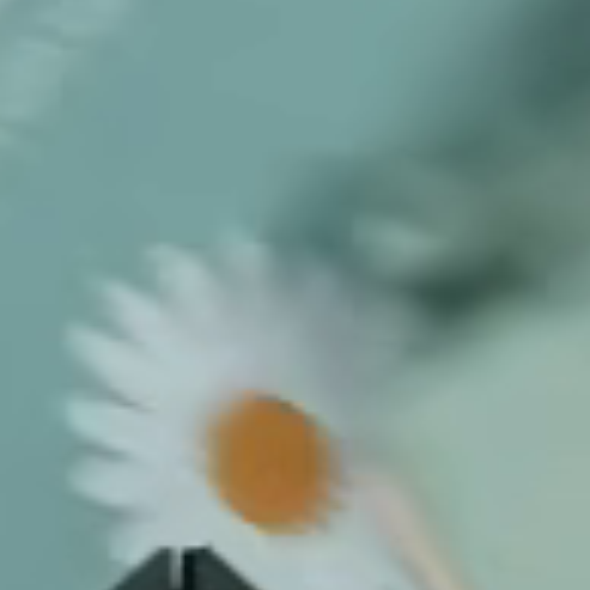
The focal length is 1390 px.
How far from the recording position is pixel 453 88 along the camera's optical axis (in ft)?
1.347

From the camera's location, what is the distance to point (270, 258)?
42.8cm

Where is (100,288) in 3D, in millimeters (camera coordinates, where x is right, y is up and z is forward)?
(-62, 2, 439)

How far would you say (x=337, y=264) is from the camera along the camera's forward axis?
16.69 inches

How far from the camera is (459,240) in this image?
41.5 centimetres

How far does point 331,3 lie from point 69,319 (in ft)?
0.421

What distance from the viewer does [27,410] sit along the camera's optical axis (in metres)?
0.450

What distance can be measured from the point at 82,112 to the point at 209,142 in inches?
1.66

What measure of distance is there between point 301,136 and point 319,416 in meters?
0.086

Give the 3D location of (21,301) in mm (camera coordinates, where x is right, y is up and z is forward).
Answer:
(-88, -2, 444)

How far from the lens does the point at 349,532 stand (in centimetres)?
43.5

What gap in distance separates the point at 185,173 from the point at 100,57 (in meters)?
0.045

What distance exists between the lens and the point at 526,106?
40.7 cm

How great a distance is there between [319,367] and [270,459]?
33 millimetres

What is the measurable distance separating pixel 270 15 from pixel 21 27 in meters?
0.079

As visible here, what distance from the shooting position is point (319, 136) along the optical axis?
42.0cm

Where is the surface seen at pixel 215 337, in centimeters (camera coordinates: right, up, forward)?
(-2.5, -1.3, 43.4)

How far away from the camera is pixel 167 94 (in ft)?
1.400
